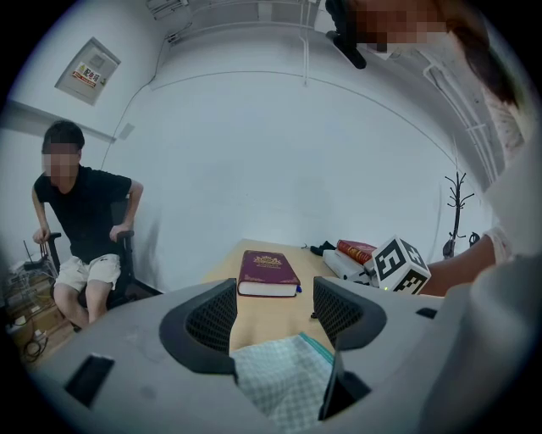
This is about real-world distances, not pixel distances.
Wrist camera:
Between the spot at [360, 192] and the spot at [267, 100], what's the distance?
0.943 m
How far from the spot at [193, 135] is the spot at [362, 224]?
1.376 m
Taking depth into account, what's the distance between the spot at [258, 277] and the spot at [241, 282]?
0.047 m
